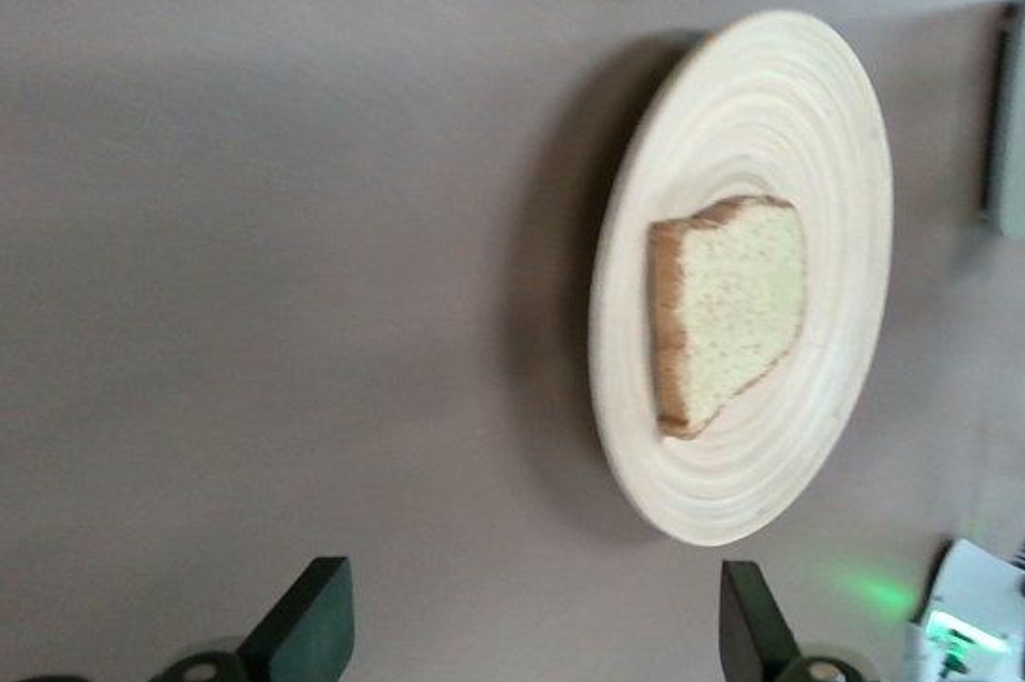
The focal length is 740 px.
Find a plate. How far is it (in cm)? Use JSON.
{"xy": [770, 110], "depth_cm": 41.6}
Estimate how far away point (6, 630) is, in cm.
21.6
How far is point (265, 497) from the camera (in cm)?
26.8
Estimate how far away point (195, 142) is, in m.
0.23
